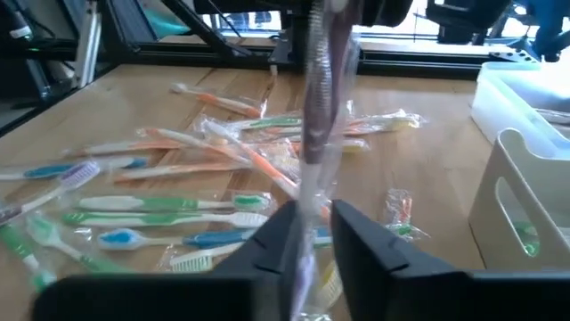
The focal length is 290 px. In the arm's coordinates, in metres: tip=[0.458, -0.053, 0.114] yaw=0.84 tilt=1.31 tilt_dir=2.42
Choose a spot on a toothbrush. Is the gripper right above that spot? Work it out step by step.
Toothbrush: at (244, 219)
Going straight down, the gripper lands: below the picture
Error right in the picture ≈ -0.050 m
Error up in the picture ≈ 0.088 m
Picture right, in the arm's axes = (cos(yaw), sin(yaw)) = (cos(0.84), sin(0.84)) = (0.667, 0.745)
Picture up, in the arm's axes = (-sin(yaw), cos(yaw)) = (-0.745, 0.667)
Move = error right * picture right + error up * picture up = -0.050 * (0.667, 0.745) + 0.088 * (-0.745, 0.667) = (-0.099, 0.021) m
New position = tip + move = (0.458, -0.053) + (-0.099, 0.021) = (0.359, -0.032) m
Distance to move = sqrt((-0.099)^2 + 0.021^2) = 0.101 m
Lined up (within 0.02 m)? 0.101 >= 0.02, so no
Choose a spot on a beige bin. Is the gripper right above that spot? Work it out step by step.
Beige bin: at (523, 193)
Going straight down, the gripper lands: below the picture
Error right in the picture ≈ 0.130 m
Error up in the picture ≈ 0.052 m
Picture right, in the arm's axes = (cos(yaw), sin(yaw)) = (cos(0.84), sin(0.84)) = (0.667, 0.745)
Picture up, in the arm's axes = (-sin(yaw), cos(yaw)) = (-0.745, 0.667)
Move = error right * picture right + error up * picture up = 0.130 * (0.667, 0.745) + 0.052 * (-0.745, 0.667) = (0.048, 0.132) m
New position = tip + move = (0.458, -0.053) + (0.048, 0.132) = (0.506, 0.079) m
Distance to move = sqrt(0.048^2 + 0.132^2) = 0.140 m
Lined up (within 0.02 m)? 0.140 >= 0.02, so no
